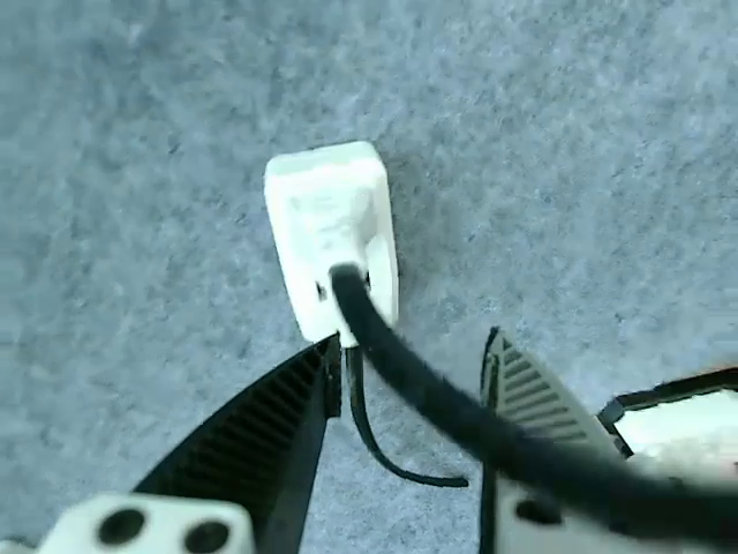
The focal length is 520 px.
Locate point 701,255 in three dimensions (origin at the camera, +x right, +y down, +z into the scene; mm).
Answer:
(116, -7, 182)

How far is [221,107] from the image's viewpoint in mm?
126

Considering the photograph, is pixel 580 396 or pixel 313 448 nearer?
pixel 313 448

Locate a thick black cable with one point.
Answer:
(461, 416)

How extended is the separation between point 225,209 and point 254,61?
3.9 cm

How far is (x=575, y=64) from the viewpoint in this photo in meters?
0.135

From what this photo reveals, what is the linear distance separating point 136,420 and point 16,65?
115mm

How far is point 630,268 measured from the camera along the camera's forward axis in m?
0.179

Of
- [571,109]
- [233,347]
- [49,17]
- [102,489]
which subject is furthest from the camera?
[102,489]

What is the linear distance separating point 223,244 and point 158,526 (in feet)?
0.287

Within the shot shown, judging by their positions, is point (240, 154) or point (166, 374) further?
point (166, 374)

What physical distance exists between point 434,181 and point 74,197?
3.71 inches

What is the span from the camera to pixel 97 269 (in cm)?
14.4

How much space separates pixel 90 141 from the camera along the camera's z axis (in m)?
0.125

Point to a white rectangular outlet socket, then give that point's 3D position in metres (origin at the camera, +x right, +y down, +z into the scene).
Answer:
(332, 230), at (-0.008, -0.011, 0.118)

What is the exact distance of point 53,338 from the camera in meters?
0.154

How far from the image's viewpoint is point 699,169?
0.161m

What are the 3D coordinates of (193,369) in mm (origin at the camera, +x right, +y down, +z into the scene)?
(-57, 30, 170)

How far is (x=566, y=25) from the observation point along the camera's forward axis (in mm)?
130
